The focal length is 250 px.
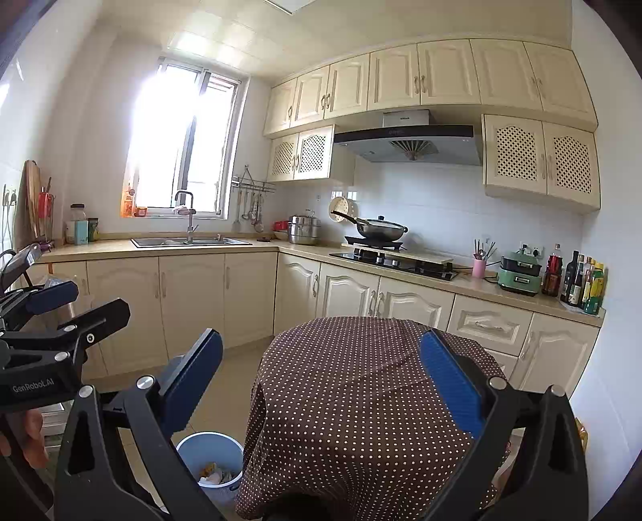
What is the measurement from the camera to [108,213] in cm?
122.3

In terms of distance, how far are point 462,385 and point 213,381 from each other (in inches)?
60.79

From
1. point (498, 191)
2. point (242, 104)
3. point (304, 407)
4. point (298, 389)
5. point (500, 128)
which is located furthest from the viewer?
point (242, 104)

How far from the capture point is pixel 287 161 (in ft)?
6.74

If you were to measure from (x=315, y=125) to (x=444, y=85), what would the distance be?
105.6 centimetres

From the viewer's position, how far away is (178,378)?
7.2cm

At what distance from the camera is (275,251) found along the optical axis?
1.76m

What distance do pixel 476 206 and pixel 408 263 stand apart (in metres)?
0.64

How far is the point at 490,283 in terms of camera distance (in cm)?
111.8

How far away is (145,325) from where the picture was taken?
42.82 inches

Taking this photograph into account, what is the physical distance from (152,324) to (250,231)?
1.28 m

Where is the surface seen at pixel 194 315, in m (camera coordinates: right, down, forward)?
(-0.749, 0.324, 1.328)

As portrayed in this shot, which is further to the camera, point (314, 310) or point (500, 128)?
point (314, 310)

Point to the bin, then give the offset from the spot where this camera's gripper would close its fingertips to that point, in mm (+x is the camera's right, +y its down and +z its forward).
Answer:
(205, 445), offset (-407, 617, 500)

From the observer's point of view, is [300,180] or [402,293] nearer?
[402,293]

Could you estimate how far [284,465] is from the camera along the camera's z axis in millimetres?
269

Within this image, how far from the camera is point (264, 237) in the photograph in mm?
2282

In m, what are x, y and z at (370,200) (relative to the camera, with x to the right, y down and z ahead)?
(0.405, -0.482, 1.905)
